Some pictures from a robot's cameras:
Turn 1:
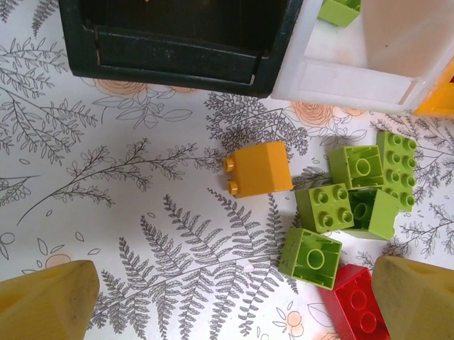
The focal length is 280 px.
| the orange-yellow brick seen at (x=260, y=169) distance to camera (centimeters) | 17.4 |
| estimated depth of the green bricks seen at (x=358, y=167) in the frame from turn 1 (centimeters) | 20.9 |
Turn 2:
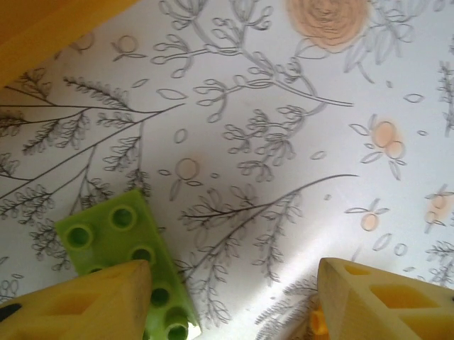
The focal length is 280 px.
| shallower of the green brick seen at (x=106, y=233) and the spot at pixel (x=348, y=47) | green brick seen at (x=106, y=233) |
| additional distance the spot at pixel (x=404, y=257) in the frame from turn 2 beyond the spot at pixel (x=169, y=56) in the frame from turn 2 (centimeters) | 2.4 |
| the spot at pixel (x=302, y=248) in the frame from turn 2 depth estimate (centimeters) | 12.5 |
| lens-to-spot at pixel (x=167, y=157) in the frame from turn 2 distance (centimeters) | 11.3 |
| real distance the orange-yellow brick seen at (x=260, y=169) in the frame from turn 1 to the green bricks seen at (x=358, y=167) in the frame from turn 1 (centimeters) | 8.6 |
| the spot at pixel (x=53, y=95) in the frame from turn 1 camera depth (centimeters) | 17.2 |
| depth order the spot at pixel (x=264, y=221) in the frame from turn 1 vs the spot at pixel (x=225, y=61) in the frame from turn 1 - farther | spot at pixel (x=264, y=221) in the frame from turn 1 |
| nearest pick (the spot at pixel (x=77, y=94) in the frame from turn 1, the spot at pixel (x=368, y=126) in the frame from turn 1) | spot at pixel (x=77, y=94) in the frame from turn 1 |
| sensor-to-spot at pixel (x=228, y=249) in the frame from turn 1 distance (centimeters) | 18.7 |
